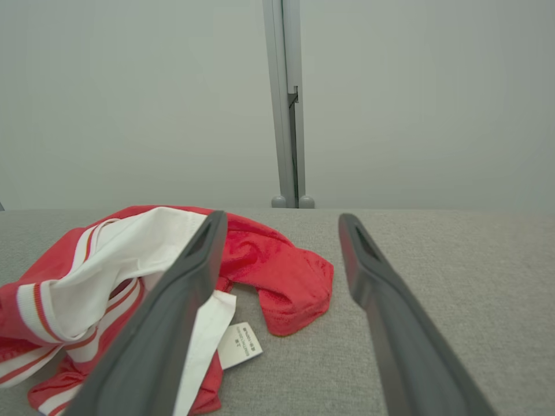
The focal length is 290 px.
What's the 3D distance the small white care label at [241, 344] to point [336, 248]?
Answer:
15.3 cm
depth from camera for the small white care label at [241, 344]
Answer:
20.3 cm
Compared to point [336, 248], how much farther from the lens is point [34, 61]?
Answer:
35.4 cm
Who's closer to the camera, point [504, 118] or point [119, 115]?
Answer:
Point [504, 118]
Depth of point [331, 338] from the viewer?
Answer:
21.3 cm
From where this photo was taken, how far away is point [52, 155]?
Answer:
79.1 cm
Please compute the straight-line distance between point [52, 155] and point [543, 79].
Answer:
117.3 cm
